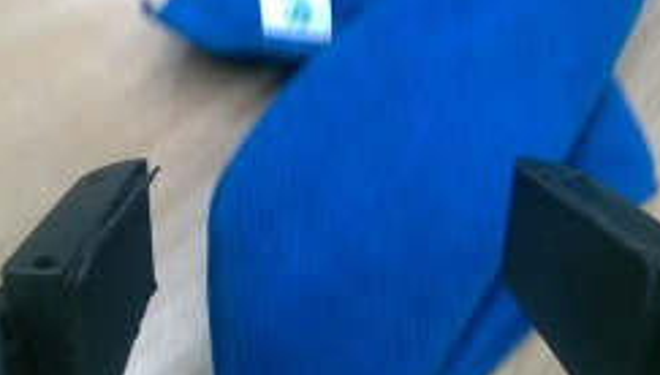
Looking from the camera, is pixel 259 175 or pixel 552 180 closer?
pixel 552 180

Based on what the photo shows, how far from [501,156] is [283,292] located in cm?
6.6

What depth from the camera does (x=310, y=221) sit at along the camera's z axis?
5.36 inches

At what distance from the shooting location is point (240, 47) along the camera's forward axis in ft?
0.551

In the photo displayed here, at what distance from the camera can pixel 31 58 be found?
17.8cm

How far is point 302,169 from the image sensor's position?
5.50 inches

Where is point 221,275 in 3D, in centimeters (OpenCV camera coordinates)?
(-2.4, 1.9, 12.9)

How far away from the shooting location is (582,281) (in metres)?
0.084

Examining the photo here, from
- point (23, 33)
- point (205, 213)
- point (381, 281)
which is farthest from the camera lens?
point (23, 33)

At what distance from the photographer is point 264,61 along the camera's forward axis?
188 millimetres

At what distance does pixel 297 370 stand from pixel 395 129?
0.063 meters

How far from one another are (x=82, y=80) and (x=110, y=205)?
0.365 feet

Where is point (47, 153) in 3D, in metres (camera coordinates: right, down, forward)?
(-0.081, -0.010, 0.162)

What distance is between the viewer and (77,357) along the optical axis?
2.64 inches

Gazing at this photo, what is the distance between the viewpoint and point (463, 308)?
0.461 ft

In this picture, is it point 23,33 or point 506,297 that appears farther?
point 23,33

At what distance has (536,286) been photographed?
0.313 ft

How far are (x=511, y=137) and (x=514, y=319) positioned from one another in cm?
4.6

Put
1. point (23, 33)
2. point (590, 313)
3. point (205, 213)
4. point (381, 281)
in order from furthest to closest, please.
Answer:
point (23, 33)
point (205, 213)
point (381, 281)
point (590, 313)

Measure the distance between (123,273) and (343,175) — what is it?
0.228 feet

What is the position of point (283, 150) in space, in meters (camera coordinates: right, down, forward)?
(-0.011, -0.009, 0.140)

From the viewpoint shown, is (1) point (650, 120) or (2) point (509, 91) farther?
(1) point (650, 120)

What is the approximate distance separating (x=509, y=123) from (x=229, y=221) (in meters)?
0.078
